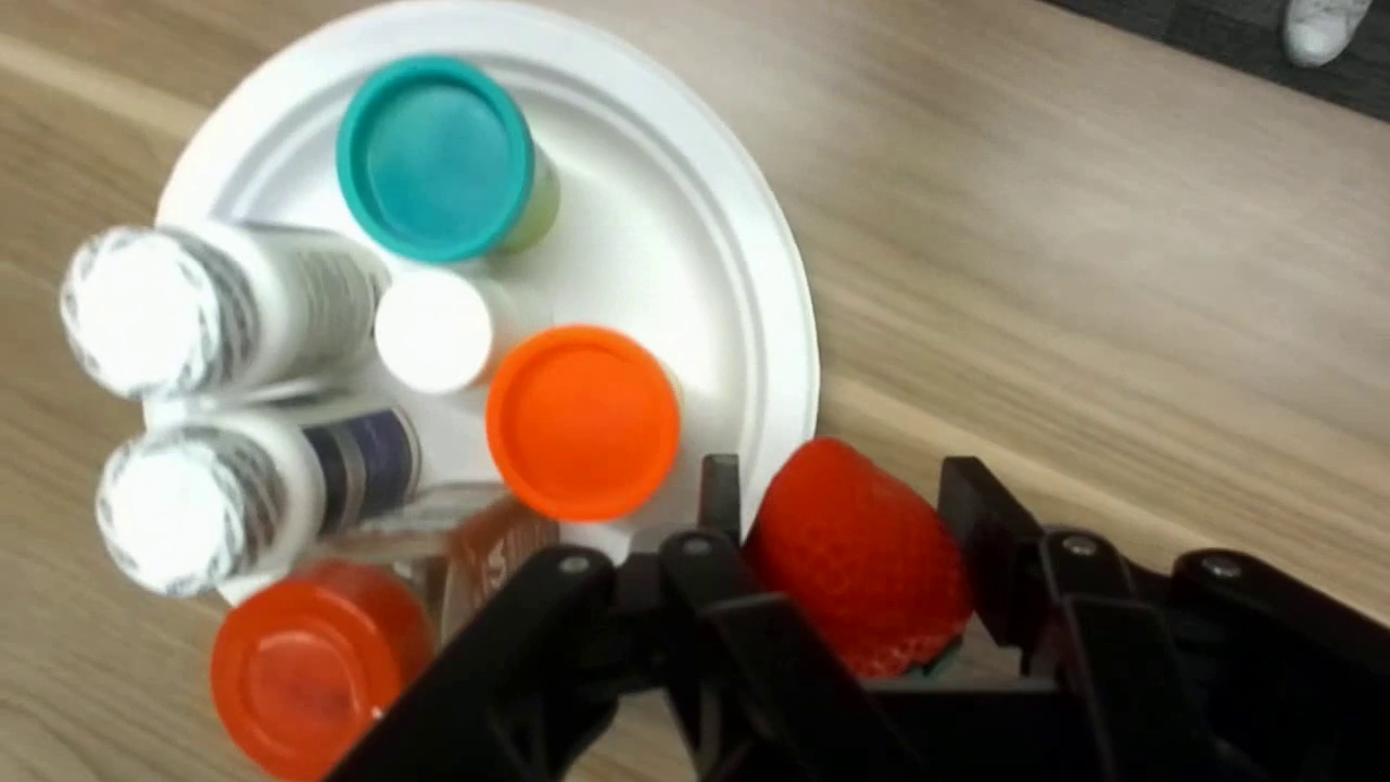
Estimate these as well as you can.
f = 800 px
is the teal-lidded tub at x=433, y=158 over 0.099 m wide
No
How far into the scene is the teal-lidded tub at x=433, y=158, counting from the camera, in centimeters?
About 20.5 cm
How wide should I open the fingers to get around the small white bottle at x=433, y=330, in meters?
About 0.035 m
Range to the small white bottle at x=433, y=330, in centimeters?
About 20.5 cm
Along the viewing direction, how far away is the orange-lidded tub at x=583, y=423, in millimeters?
About 207 mm
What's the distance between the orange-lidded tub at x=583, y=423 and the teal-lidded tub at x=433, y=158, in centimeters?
About 7.8 cm
